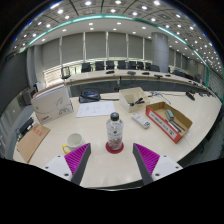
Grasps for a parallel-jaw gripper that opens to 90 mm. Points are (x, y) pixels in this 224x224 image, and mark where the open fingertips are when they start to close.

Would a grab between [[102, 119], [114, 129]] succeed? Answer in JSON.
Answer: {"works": false, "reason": "slips"}

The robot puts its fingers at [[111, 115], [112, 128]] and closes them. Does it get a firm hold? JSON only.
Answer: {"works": true}

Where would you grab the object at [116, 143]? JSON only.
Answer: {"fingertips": [[104, 124], [124, 119]]}

